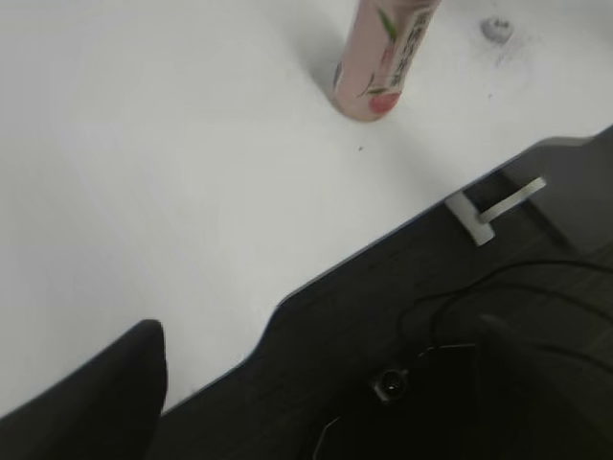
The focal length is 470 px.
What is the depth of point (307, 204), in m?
0.409
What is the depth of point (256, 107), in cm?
44.7
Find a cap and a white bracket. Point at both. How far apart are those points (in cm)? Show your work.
Cap: at (495, 29), depth ~ 52.9 cm
White bracket: at (474, 222), depth ~ 141.5 cm
Difference in the image plane ~ 37.3 cm
Depth difference = 141.5 - 52.9 = 88.6 cm
Straight-line distance = sqrt(difference in the image plane**2 + depth difference**2) = sqrt(37.3**2 + 88.6**2) = 96.1 cm
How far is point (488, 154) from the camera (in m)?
0.453
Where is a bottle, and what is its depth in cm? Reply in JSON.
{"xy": [383, 57], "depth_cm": 37.9}
